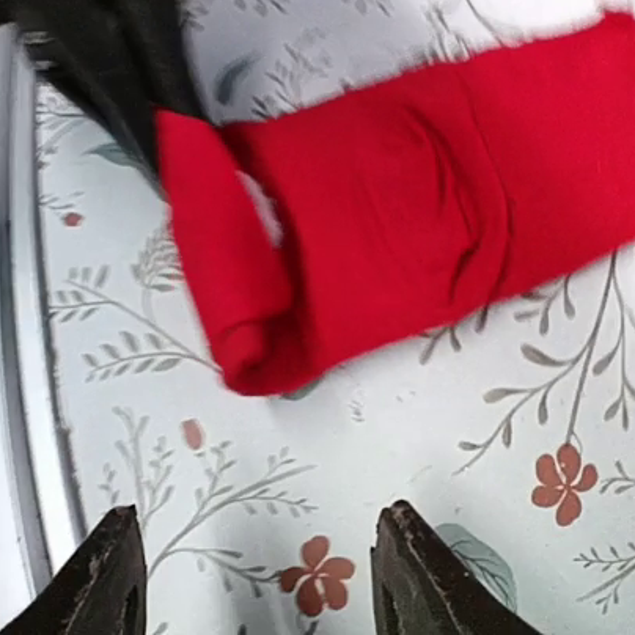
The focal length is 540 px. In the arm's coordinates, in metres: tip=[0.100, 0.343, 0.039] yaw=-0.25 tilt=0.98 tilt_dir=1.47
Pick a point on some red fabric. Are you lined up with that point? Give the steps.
Red fabric: pixel (444, 187)
Going straight down, the gripper lands at: (286, 529)
Error right in the image ~ 0.050 m
Error up in the image ~ 0.080 m
Image right, in the arm's axes = (cos(yaw), sin(yaw)) = (cos(-0.25), sin(-0.25)) = (0.969, -0.247)
Image up, in the arm's axes = (-sin(yaw), cos(yaw)) = (0.247, 0.969)
Move = error right * image right + error up * image up = 0.050 * (0.969, -0.247) + 0.080 * (0.247, 0.969) = (0.068, 0.065) m
Goal = tip + move = (0.100, 0.343) + (0.068, 0.065) = (0.168, 0.408) m
Length of the move = sqrt(0.068**2 + 0.065**2) = 0.094 m
Lined up (within 0.02 m)? 0.094 >= 0.02, so no
